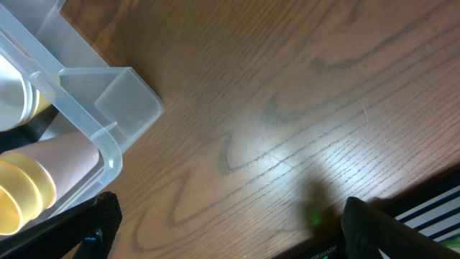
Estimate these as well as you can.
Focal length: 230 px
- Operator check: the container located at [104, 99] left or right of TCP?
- Left.
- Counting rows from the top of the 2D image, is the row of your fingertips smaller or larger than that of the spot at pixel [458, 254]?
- Smaller.
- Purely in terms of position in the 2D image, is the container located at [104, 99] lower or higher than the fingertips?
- Higher.
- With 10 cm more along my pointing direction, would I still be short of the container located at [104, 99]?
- Yes.
